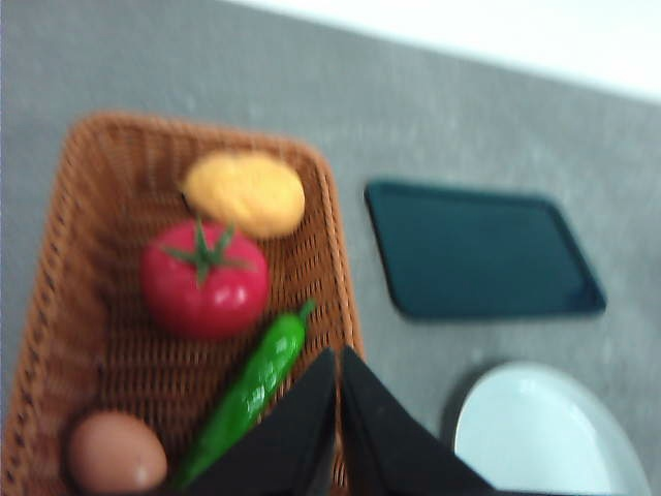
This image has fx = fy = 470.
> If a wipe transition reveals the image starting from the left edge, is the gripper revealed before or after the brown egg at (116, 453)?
after
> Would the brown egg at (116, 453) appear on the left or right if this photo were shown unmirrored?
left
